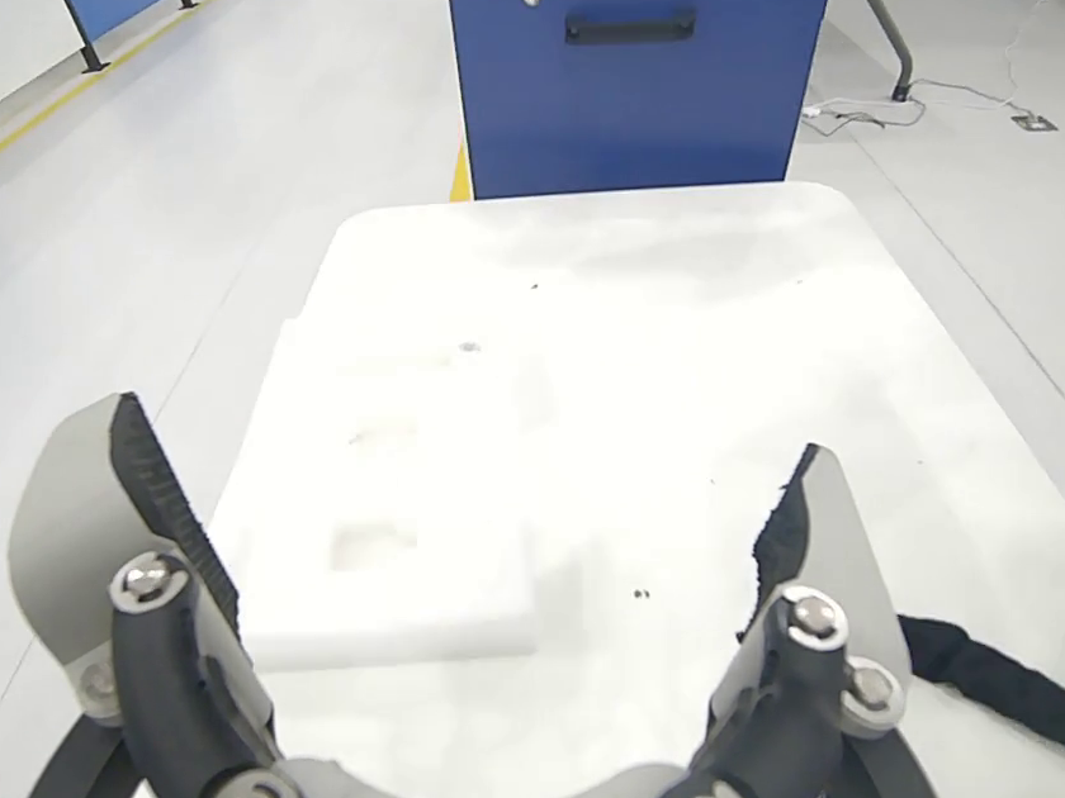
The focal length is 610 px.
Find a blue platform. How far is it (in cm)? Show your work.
Pixel: (662, 60)
Endpoints: (458, 57), (817, 32)
Size in pixels = sqrt((817 - 458)^2 + (57 - 32)^2) = 360 px
Physical size: about 40.3 cm
Distance = focal length * physical size / size in pixels = 610 * 40.3 / 360 = 68.3 cm
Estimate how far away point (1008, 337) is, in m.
1.341
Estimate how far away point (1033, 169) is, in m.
1.821
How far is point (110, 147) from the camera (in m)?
2.661
